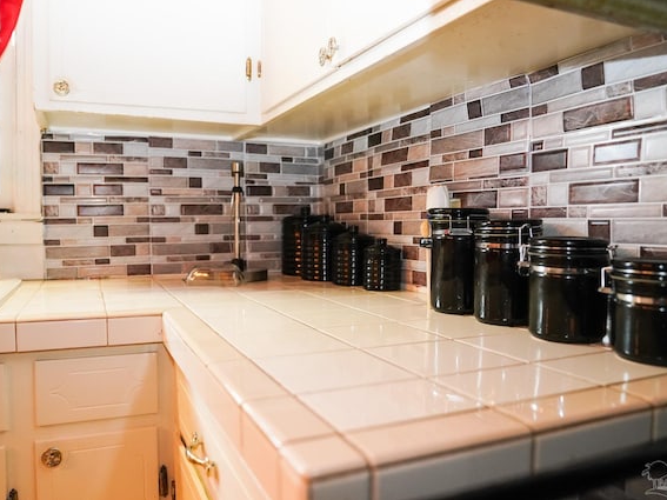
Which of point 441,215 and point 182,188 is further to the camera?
point 182,188

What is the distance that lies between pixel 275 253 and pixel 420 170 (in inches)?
30.7

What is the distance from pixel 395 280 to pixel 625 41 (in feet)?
2.77

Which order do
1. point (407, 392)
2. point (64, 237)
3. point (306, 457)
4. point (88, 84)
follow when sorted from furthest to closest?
point (64, 237), point (88, 84), point (407, 392), point (306, 457)

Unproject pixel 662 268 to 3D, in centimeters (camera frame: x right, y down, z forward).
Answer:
(44, 3, 72)

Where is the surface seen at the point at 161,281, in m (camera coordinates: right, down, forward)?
(-0.59, 0.11, 1.81)

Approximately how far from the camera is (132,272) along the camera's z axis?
75.5 inches

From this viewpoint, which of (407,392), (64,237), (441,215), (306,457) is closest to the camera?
(306,457)

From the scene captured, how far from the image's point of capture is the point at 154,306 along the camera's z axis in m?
1.27

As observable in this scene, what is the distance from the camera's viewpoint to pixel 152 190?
192 cm

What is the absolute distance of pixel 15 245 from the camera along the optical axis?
5.87 ft

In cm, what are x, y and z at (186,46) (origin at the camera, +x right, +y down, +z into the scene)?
(-45, -62, 163)

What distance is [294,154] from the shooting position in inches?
83.6

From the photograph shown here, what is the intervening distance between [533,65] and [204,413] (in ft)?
3.10

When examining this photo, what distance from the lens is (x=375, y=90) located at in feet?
4.36

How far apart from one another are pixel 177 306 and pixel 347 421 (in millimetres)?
839

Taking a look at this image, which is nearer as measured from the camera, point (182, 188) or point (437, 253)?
point (437, 253)

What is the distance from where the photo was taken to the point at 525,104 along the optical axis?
3.86 feet

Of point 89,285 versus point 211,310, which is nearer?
point 211,310

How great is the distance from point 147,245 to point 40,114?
0.55m

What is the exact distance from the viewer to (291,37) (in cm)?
148

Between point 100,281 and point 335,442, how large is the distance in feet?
5.05

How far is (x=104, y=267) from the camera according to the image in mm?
1881
